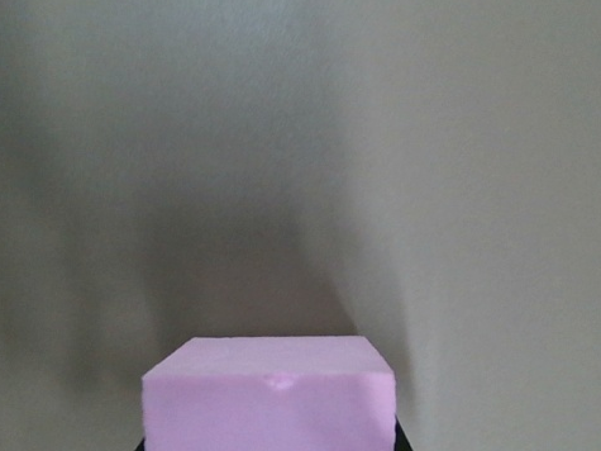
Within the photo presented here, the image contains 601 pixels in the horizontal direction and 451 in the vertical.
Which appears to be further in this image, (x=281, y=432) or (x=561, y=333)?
(x=561, y=333)

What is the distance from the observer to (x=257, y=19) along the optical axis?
0.195 metres

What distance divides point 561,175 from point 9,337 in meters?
0.220

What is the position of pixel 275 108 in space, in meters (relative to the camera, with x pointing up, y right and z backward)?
(0.045, -0.010, -0.191)

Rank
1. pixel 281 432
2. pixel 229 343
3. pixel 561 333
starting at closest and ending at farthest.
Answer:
pixel 281 432 → pixel 229 343 → pixel 561 333

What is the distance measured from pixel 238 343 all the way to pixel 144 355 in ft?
0.125

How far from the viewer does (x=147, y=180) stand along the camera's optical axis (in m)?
0.185

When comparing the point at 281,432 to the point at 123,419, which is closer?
the point at 281,432

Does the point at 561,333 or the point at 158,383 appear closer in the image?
the point at 158,383

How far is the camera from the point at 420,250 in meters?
0.189

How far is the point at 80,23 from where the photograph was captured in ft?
0.621

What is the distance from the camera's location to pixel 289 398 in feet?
0.378

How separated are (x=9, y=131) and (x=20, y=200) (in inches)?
1.03

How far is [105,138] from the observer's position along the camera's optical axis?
18.5 cm

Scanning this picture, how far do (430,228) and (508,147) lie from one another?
0.047 meters

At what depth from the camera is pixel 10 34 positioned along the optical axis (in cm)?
18.7

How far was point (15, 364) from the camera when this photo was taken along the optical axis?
0.569ft

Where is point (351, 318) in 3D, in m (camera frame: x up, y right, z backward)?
(-0.035, 0.019, -0.184)

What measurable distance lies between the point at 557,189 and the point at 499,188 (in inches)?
0.97

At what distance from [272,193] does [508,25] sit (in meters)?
0.119

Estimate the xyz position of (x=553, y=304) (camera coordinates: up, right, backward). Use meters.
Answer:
(-0.031, 0.101, -0.190)

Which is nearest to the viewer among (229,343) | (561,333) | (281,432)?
(281,432)

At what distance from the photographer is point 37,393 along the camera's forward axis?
0.567 ft
